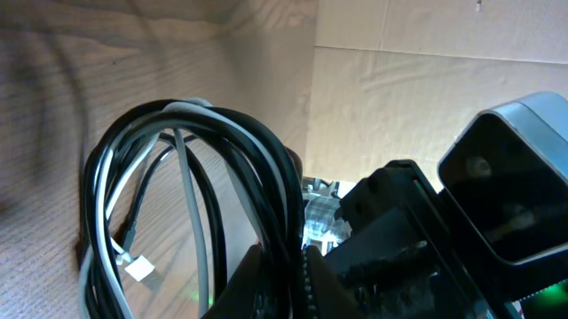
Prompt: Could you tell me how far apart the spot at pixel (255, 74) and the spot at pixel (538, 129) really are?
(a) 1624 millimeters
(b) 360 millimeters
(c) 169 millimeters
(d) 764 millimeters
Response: (b)

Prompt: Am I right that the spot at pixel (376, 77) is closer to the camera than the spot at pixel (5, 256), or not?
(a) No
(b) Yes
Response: (a)

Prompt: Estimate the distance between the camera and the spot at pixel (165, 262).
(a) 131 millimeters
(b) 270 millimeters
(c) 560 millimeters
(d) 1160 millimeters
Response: (b)

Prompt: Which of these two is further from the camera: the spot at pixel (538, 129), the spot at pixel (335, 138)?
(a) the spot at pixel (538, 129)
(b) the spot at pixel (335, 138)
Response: (b)

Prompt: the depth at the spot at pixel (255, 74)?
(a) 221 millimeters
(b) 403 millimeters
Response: (b)

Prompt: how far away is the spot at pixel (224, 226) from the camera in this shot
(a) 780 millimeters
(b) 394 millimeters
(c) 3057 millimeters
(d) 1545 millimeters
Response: (b)

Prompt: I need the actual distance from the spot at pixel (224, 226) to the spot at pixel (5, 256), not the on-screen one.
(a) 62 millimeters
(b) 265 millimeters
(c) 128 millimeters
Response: (b)

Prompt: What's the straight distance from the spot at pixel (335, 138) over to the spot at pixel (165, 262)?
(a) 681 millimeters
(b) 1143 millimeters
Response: (a)

